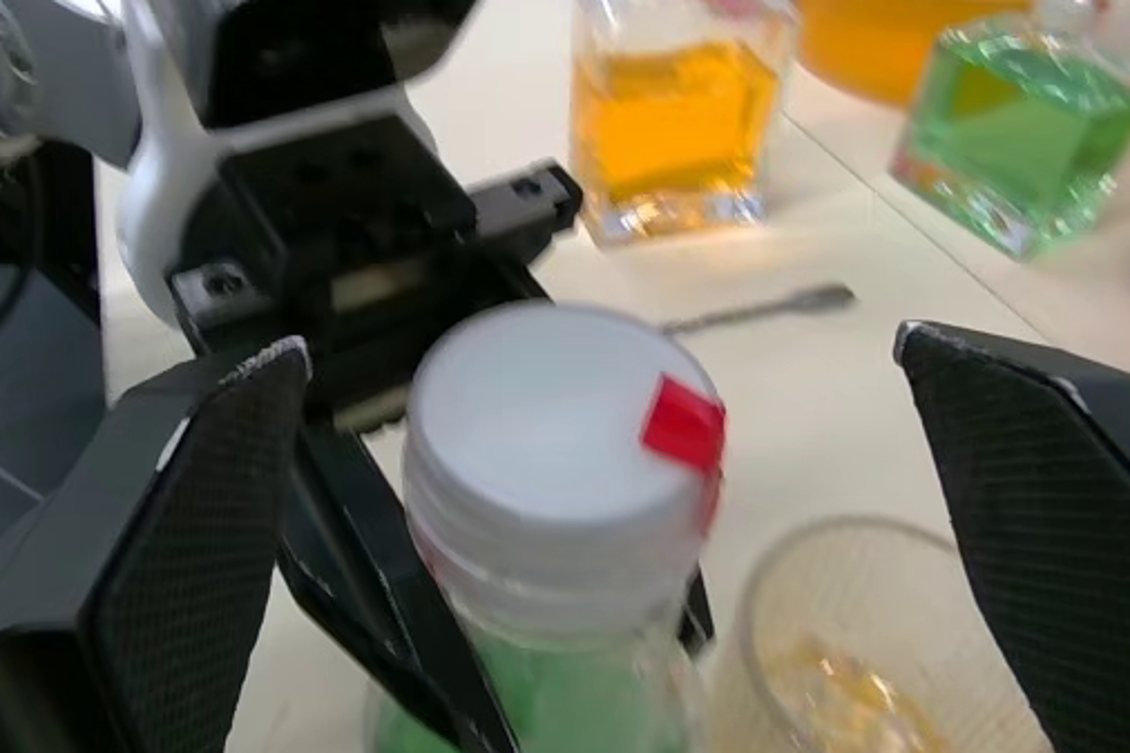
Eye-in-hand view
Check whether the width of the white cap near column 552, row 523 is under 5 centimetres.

yes

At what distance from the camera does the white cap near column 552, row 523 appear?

97 millimetres

